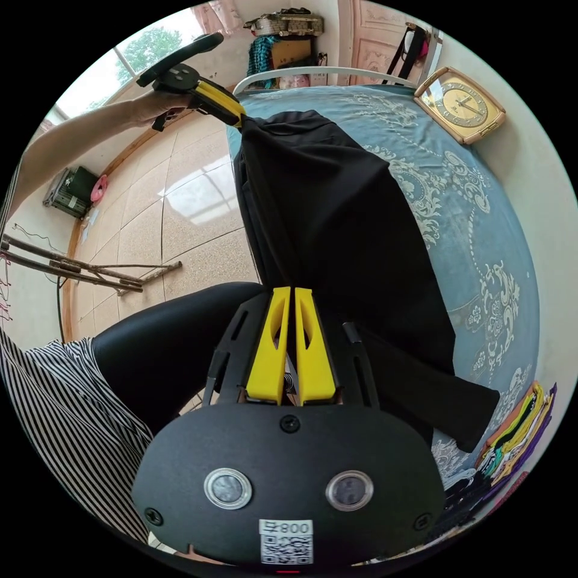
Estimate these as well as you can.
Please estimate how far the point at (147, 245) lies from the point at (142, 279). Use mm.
325
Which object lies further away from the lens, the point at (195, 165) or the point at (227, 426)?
point at (195, 165)
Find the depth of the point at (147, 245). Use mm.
1126
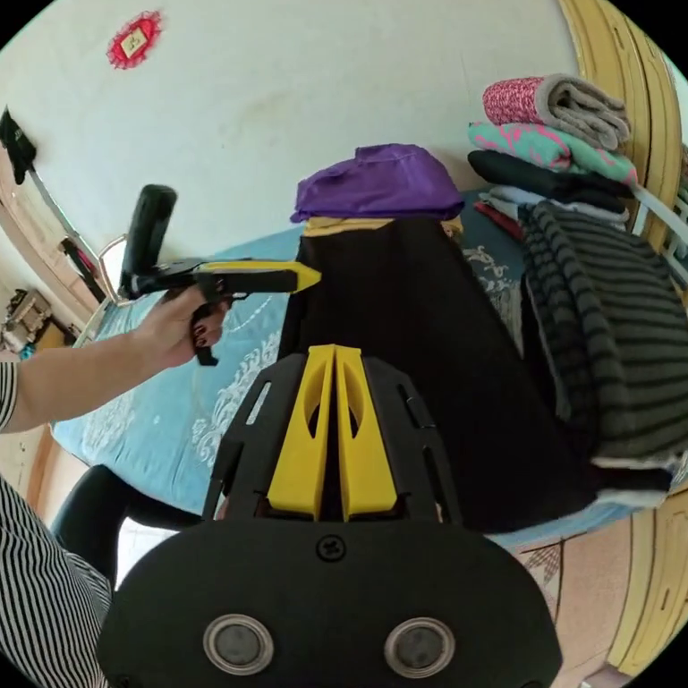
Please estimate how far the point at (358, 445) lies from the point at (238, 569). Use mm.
48
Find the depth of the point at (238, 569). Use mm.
36
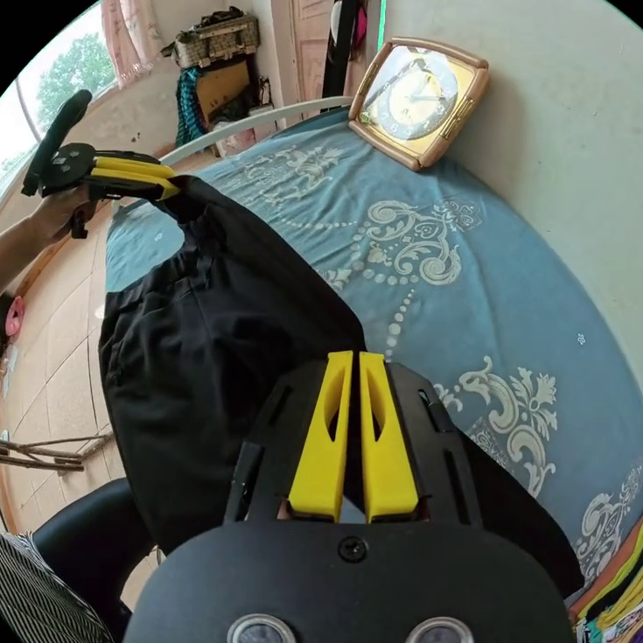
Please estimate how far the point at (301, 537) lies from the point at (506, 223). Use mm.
790
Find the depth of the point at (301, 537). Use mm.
41
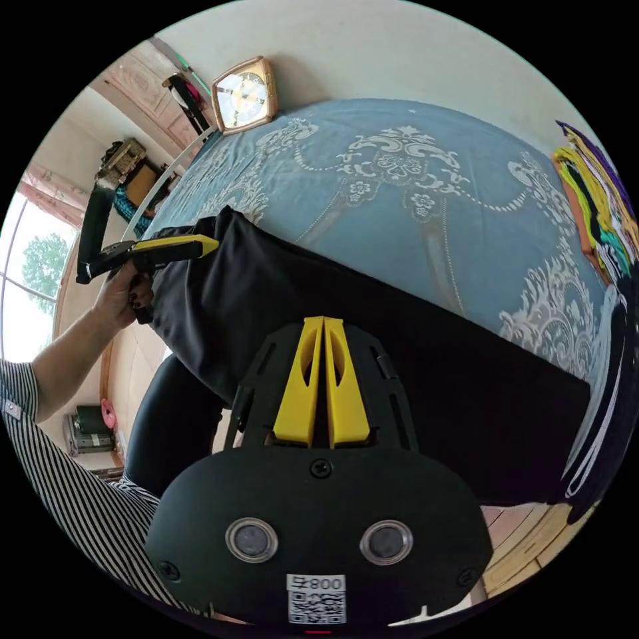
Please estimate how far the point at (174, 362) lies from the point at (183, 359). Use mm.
47
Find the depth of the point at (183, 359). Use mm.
335
